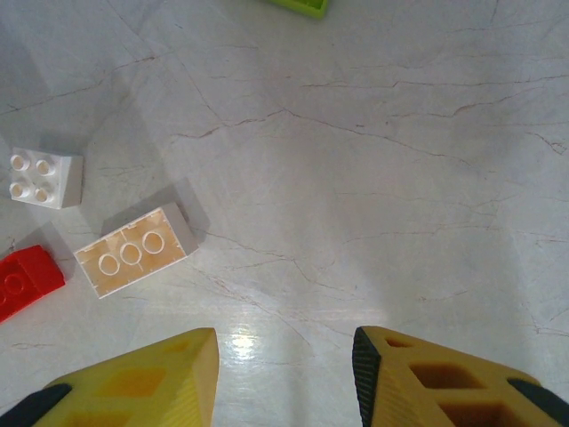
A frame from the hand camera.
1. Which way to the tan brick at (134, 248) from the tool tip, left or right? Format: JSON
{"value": "left"}
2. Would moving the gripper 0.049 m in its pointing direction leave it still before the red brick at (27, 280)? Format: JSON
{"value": true}
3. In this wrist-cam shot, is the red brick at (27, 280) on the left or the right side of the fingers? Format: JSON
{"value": "left"}
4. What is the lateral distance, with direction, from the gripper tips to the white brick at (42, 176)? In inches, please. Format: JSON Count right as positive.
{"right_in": -5.5}
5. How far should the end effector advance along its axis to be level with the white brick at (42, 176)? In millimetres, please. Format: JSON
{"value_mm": 122}
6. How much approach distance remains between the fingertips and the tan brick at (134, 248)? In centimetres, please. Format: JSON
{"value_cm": 10.3}
